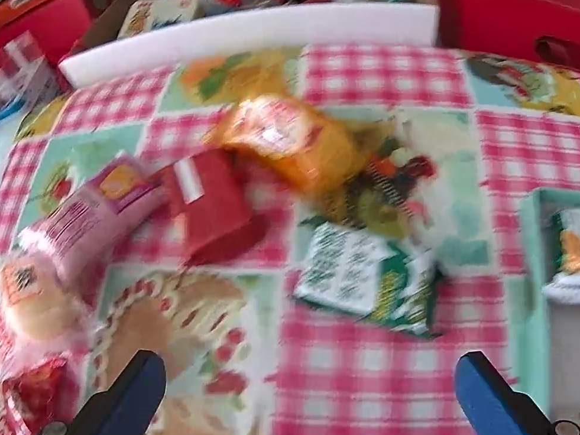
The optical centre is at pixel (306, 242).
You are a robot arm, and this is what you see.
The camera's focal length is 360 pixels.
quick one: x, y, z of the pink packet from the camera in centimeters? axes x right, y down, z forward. -12.8, -2.0, 18.7
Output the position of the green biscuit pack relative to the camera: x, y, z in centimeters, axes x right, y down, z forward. 2.8, 1.3, 16.9
